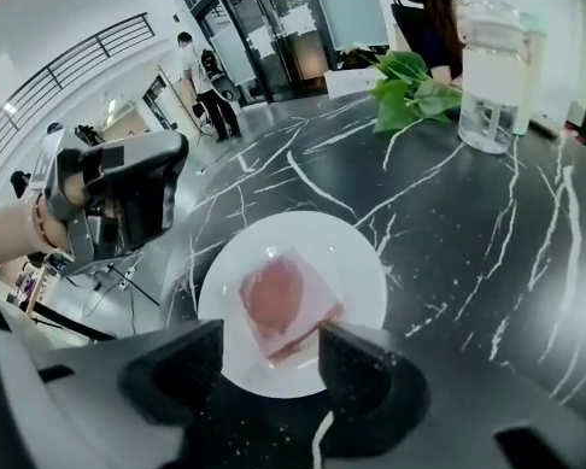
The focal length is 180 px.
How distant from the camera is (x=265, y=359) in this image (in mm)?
111

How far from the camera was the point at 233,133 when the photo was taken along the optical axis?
2778mm

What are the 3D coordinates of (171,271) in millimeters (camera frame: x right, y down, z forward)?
(-154, 49, 200)

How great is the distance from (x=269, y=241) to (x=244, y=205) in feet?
0.289

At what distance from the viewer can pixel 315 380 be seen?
96 millimetres

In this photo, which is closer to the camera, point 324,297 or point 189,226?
point 324,297

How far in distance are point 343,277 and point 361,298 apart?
0.020 m

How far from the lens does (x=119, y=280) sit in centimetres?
170.3

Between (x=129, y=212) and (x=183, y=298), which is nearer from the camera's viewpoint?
(x=129, y=212)

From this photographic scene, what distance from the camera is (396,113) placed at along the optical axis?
0.247 metres

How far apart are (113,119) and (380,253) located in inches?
297.94

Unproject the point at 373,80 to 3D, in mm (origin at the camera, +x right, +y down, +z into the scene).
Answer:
(1046, -1851, 1783)

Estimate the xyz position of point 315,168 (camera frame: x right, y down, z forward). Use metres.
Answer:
(0.032, -0.091, 0.245)

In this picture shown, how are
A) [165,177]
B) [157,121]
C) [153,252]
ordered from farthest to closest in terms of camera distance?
[157,121], [153,252], [165,177]

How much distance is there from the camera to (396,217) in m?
0.162

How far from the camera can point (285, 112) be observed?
9.054 feet

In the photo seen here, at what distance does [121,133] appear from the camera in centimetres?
385.8

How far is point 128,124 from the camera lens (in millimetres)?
4016

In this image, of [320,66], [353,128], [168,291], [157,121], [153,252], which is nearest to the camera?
[168,291]

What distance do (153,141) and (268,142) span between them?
27.1 cm

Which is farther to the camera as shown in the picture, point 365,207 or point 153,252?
point 153,252

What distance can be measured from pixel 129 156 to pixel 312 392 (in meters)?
0.219
